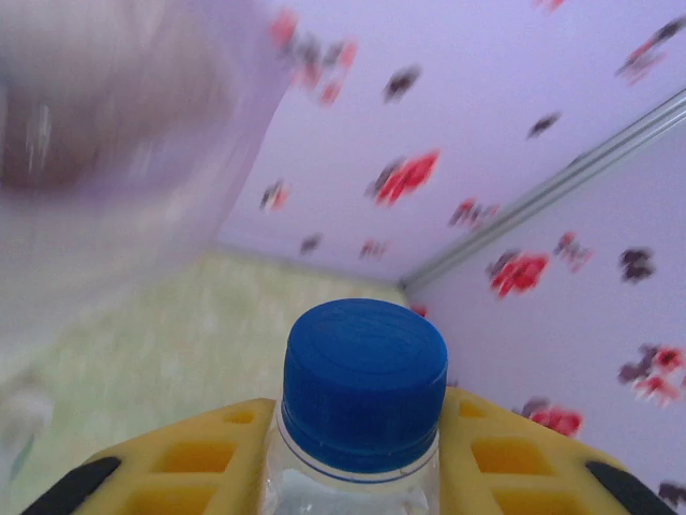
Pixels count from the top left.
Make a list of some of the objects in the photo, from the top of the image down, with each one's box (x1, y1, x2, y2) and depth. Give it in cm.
translucent white plastic object: [0, 0, 288, 381], 34.2 cm
translucent white plastic object: [262, 420, 439, 515], 7.2 cm

